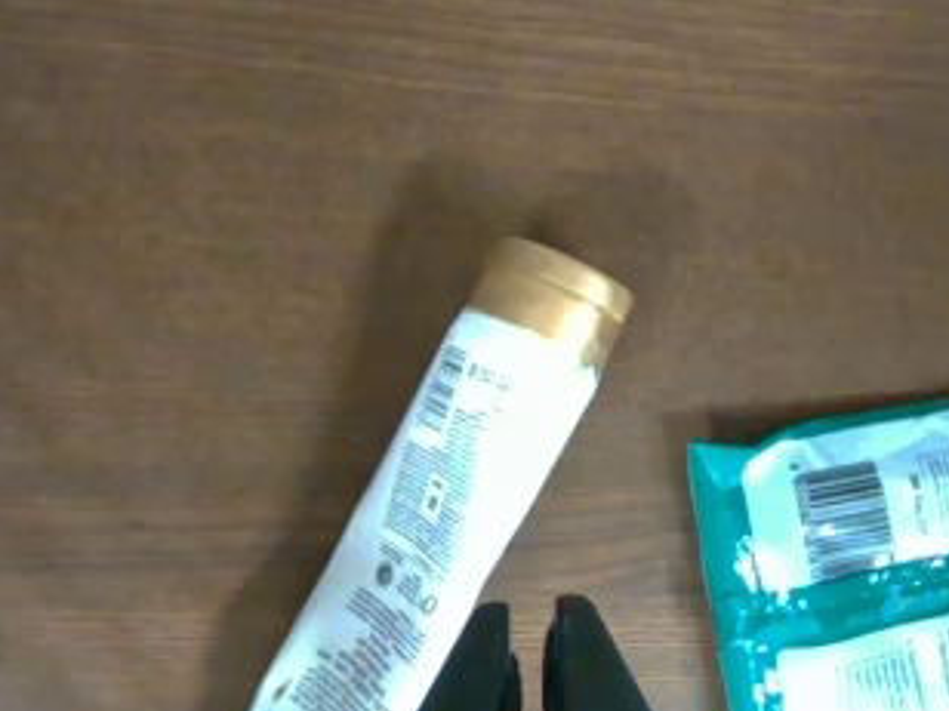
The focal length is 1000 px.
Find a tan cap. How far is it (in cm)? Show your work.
Position in the image: (543, 290)
Opposite edges: (487, 265), (616, 330)
Size in pixels = √((616 - 487)² + (330 - 265)²) = 144 px
Real size ≈ 4.4 cm
Distance from the camera = focal length × real size / size in pixels = 1000 × 4.4 / 144 = 30.6 cm
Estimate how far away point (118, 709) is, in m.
0.315
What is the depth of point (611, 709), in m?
0.073
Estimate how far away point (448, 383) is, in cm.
29.9
